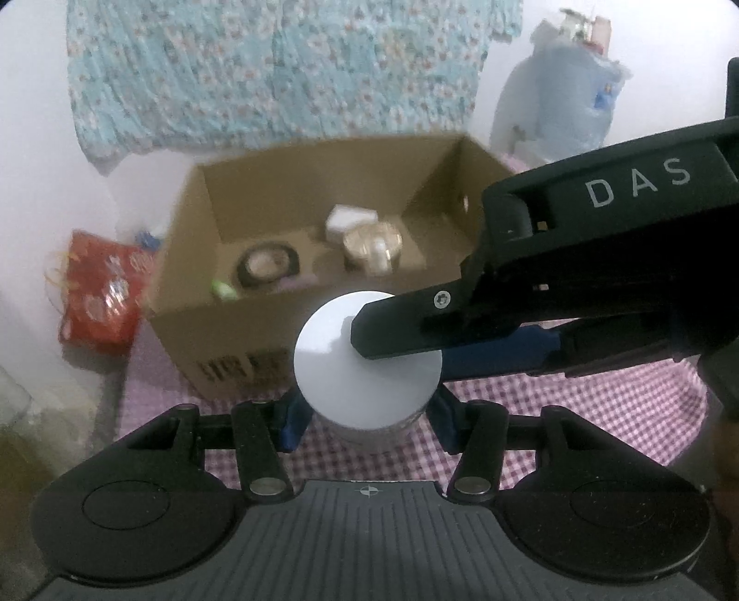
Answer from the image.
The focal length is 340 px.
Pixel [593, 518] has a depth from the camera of 0.043 meters.
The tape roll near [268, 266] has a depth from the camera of 0.334 meters.
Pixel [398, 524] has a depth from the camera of 0.051 meters.
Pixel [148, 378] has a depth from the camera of 0.254 meters.
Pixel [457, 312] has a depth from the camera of 0.084 meters.
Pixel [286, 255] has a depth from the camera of 0.343 meters.
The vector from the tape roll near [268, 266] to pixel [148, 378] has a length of 0.160 meters.
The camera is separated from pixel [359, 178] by 0.370 meters.
